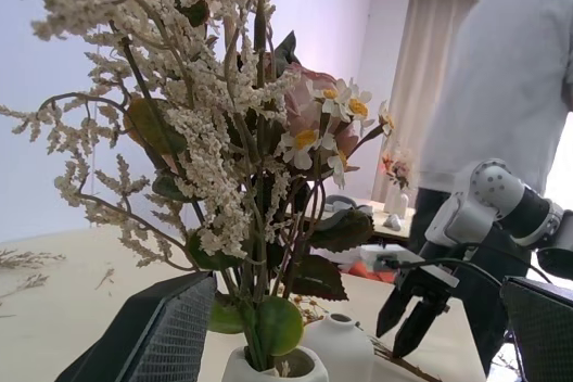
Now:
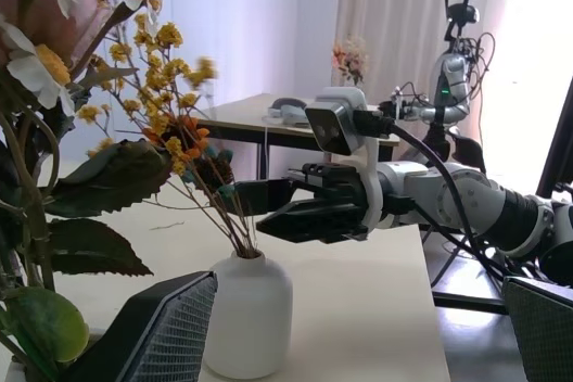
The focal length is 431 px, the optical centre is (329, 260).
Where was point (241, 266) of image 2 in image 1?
[339, 325]
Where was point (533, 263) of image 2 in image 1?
out of view
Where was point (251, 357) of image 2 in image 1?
out of view
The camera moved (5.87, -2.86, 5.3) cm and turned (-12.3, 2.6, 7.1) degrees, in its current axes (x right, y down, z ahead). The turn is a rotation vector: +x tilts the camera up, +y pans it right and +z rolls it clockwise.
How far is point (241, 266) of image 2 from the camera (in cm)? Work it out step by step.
In image 1: (339, 325)
Lens distortion: small
Corrected for the turn = (339, 325) rotated by (12.3, -2.6, -7.1) degrees = (322, 232)
Shift in x = 322 - 241 = 81 px
Pixels from centre = 322 - 329 = -7 px
Depth = (focal length * move right - pixels from centre * move ahead) / shift = (431 * 5.87 - (-7) * 5.3) / 81 = (2529.97 - (-37.1)) / 81 = 2567.07 / 81 = 31.7 cm
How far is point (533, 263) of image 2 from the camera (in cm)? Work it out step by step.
In image 1: out of view, so can't triangulate
Depth ≈ 42.5 cm
